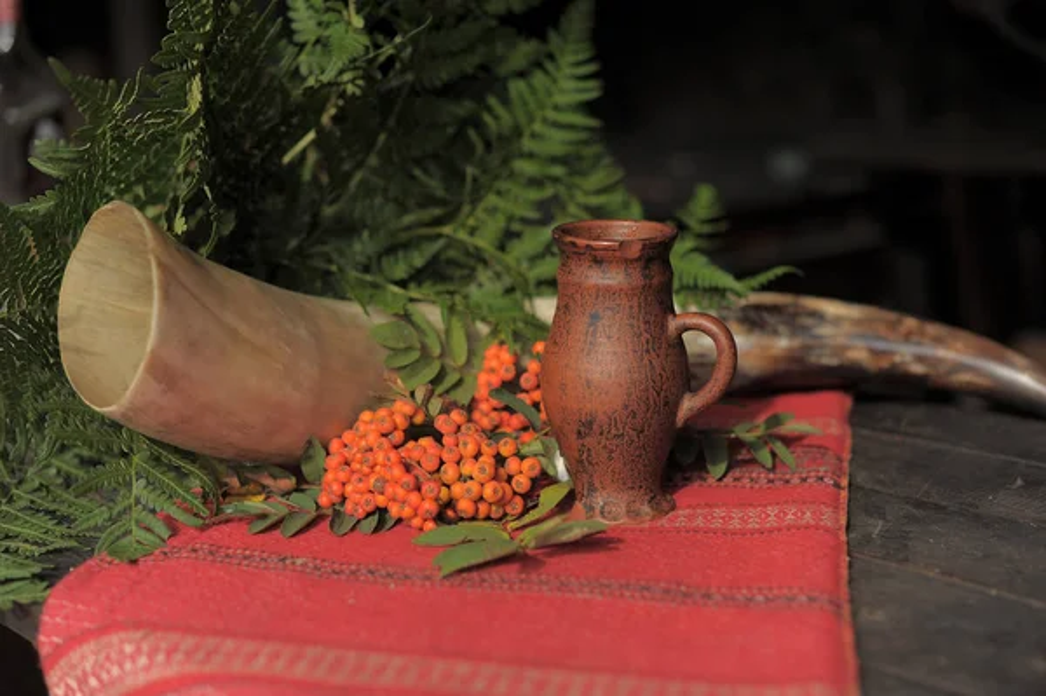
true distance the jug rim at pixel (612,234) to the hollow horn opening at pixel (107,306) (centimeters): 23.9
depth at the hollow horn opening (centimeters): 80.7
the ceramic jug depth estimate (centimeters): 77.4
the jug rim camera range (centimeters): 80.6
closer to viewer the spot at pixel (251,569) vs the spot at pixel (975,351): spot at pixel (251,569)
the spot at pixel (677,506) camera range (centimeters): 82.0
